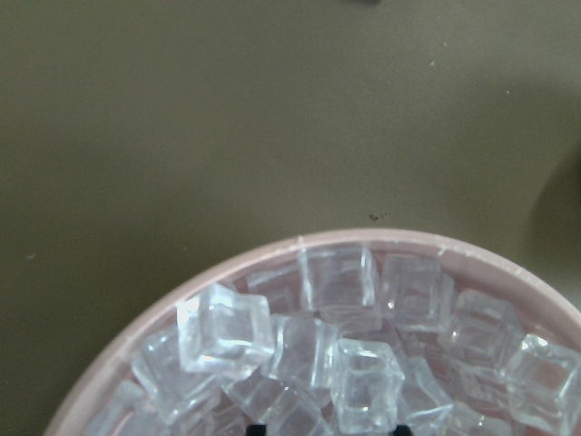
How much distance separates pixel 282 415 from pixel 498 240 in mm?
154

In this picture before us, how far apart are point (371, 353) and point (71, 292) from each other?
14.5cm

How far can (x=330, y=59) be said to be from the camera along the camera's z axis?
221 millimetres

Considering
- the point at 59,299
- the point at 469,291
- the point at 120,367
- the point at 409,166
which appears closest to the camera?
the point at 120,367

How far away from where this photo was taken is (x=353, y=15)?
8.75 inches

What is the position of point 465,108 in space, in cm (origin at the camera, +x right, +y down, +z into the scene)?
(9.5, -5.9, 23.1)

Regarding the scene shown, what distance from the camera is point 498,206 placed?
0.765ft

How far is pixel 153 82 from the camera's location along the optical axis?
208mm

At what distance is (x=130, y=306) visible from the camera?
8.12 inches

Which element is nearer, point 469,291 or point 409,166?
point 469,291

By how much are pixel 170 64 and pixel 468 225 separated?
0.587 ft

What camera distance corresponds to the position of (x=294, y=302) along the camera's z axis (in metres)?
0.138

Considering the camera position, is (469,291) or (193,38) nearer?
(469,291)

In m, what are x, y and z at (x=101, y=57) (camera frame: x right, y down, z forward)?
(-0.093, -0.078, 0.205)

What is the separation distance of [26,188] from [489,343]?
212mm

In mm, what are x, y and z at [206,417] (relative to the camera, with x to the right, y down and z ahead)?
(-33, 78, 163)

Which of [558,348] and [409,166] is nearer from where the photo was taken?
[558,348]

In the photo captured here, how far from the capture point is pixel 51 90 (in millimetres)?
202

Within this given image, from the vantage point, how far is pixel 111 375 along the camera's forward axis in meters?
0.121

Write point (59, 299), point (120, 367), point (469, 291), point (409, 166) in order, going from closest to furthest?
point (120, 367) → point (469, 291) → point (59, 299) → point (409, 166)

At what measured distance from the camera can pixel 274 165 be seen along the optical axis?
0.710ft

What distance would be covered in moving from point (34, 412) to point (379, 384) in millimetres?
165

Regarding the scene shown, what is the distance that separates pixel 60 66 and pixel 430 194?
19.8 cm
